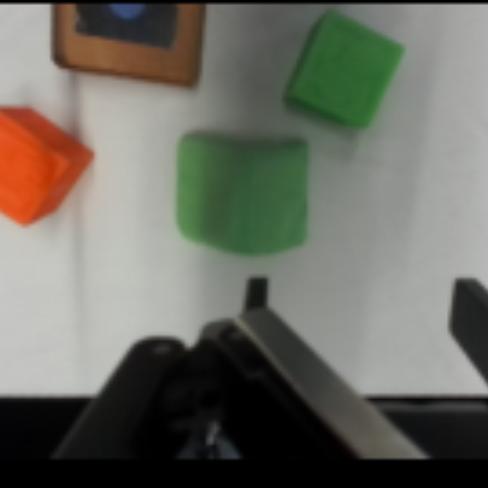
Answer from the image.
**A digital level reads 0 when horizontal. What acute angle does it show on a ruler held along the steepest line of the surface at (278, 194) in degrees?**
35

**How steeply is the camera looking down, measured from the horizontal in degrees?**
74

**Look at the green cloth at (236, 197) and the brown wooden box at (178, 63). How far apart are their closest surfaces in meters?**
0.03

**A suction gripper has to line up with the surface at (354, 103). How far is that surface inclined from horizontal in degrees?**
1

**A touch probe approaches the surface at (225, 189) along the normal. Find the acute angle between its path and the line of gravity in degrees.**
25

